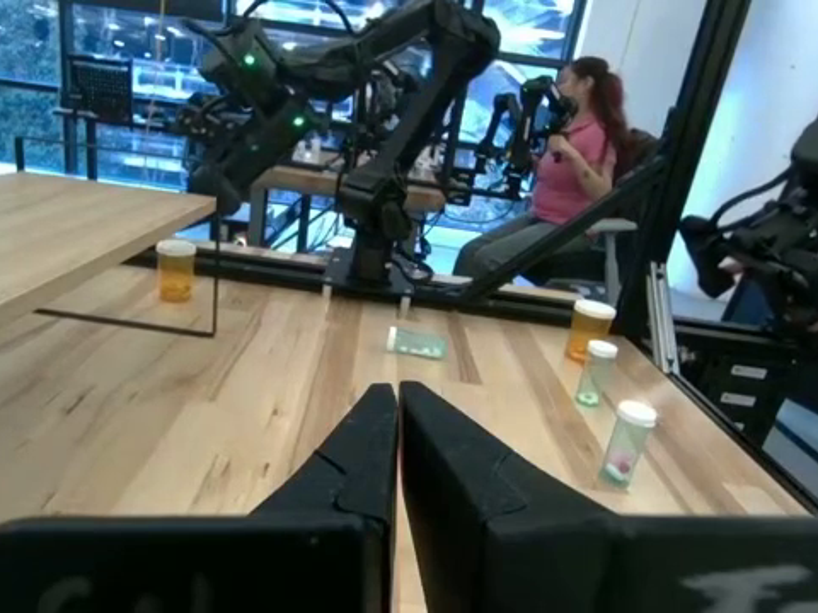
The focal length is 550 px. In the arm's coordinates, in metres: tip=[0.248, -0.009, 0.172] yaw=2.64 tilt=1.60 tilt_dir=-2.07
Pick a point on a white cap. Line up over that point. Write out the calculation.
White cap: pixel (636, 411)
Going straight down, the gripper lands: below the image
Gap right in the image ≈ 0.225 m
Gap up in the image ≈ 0.266 m
Image right, in the arm's axes = (cos(yaw), sin(yaw)) = (cos(2.64), sin(2.64)) = (-0.877, 0.481)
Image up, in the arm's axes = (-sin(yaw), cos(yaw)) = (-0.481, -0.877)
Move = gap right * image right + gap up * image up = 0.225 * (-0.877, 0.481) + 0.266 * (-0.481, -0.877) = (-0.325, -0.125) m
Goal = tip + move = (0.248, -0.009) + (-0.325, -0.125) = (-0.077, -0.134) m
Length of the move = sqrt((-0.325)^2 + (-0.125)^2) = 0.348 m
Already lined up (within 0.02 m)? 0.348 >= 0.02, so no
